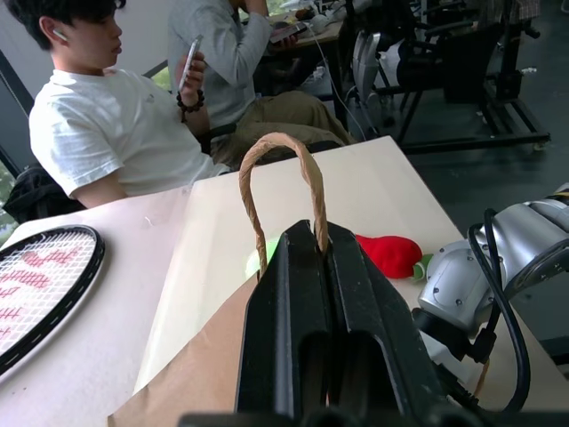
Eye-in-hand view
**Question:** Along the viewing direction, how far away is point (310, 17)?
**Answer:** 60.4 inches

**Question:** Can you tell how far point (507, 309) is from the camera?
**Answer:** 8.6 inches

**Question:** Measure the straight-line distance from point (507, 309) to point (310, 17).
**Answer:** 63.8 inches

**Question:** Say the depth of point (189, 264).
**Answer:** 18.8 inches

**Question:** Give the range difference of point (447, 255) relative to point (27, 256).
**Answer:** -11.7 inches

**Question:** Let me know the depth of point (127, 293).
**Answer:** 18.1 inches

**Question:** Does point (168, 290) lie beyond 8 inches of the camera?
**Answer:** yes

